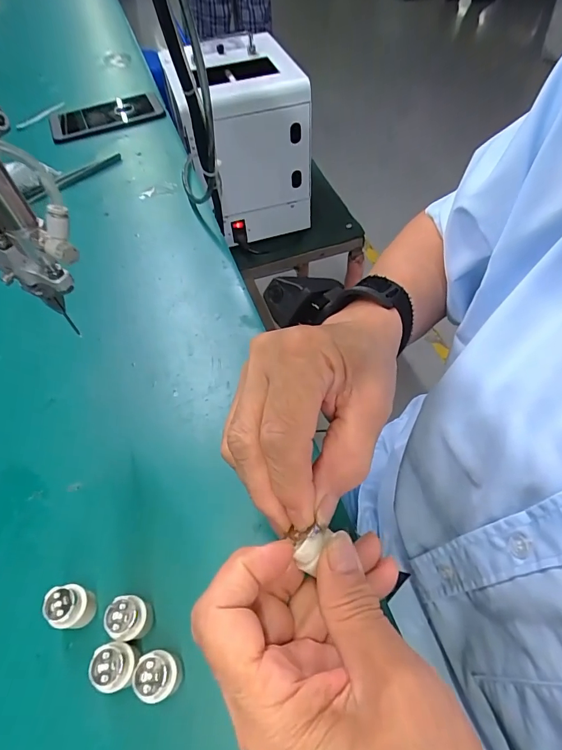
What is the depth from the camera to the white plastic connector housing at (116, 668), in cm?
21.6
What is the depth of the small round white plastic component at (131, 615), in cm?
22.9
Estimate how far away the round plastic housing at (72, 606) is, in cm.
23.3
